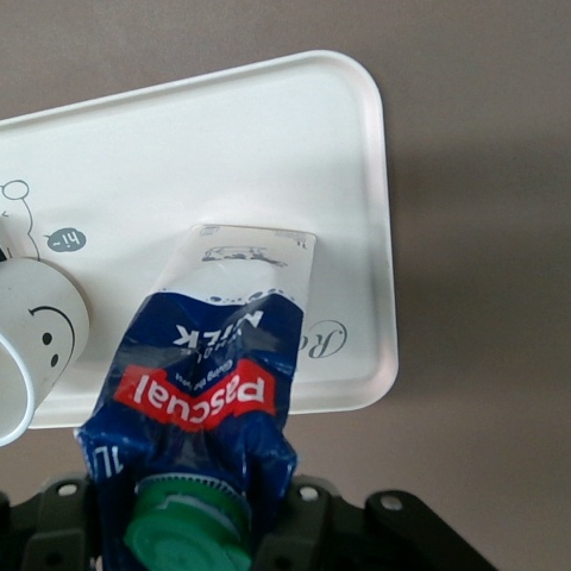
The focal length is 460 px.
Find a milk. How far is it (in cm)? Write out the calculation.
Pixel: (200, 393)
Edges: (100, 392), (290, 408)
Span in the image = sqrt((290 - 100)**2 + (408 - 392)**2) = 191 px
Real span ~ 5.3 cm
Distance from the camera = focal length * real span / span in the image = 460 * 5.3 / 191 = 12.8 cm
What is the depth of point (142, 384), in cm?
13.1
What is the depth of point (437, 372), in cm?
29.9
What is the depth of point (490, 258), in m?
0.27
